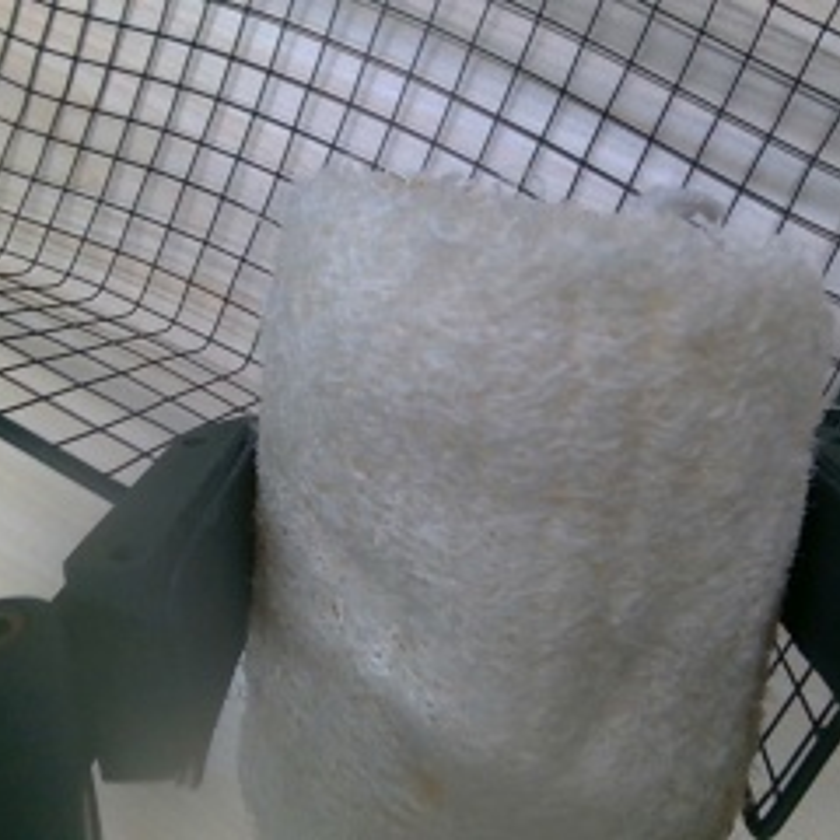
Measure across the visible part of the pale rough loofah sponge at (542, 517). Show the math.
Physical size ≈ 5.5 cm
Edge pixels: (262, 503), (796, 530)
Size in the image = √((796 − 262)² + (530 − 503)²) = 535 px
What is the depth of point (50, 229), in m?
0.233
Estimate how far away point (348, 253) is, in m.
0.067
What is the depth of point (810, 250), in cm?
18.0
